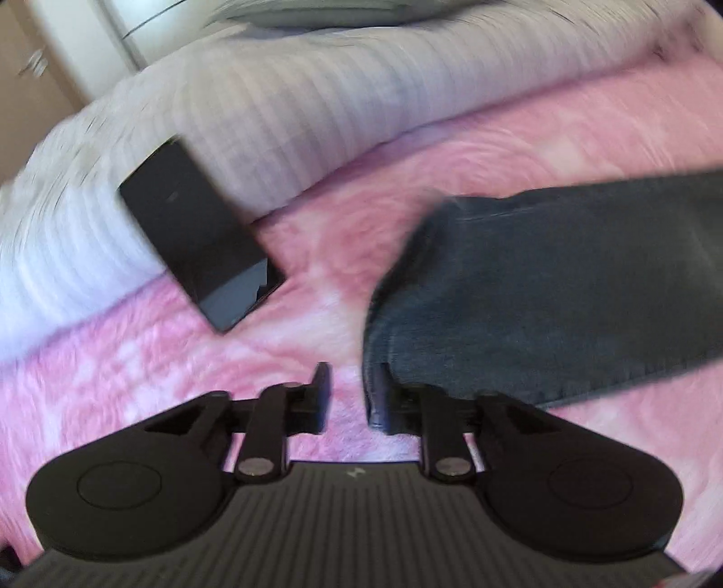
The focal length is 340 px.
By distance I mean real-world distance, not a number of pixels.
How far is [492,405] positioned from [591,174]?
12.81 inches

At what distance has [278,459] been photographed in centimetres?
6.7

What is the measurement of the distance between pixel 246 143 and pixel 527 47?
1.121ft

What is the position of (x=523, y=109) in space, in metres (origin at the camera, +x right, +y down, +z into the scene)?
(0.198, -0.221, 0.330)

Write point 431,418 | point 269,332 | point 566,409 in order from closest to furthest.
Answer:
point 431,418 → point 566,409 → point 269,332

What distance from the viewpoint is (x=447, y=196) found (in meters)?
0.291

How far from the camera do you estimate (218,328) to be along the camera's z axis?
0.267 meters

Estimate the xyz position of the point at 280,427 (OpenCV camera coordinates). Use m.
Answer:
(-0.019, 0.033, 0.081)

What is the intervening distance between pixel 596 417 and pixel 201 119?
402 millimetres

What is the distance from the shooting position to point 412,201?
300 mm

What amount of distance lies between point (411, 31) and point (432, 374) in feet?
1.082

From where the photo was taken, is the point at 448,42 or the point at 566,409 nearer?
the point at 566,409

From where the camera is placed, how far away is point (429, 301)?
0.242m

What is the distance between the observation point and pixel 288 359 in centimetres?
25.3

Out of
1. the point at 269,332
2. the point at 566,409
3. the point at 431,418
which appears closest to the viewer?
the point at 431,418

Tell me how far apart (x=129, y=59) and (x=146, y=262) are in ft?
4.490

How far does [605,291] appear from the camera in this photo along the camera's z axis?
0.733 feet

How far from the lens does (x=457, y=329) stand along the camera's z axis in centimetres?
23.1

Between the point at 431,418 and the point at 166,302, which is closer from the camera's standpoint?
the point at 431,418

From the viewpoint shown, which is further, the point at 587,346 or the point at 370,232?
the point at 370,232

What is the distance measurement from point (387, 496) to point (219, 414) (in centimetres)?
5.1

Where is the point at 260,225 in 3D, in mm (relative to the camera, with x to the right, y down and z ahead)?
(-94, -66, 316)

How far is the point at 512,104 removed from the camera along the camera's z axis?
334mm
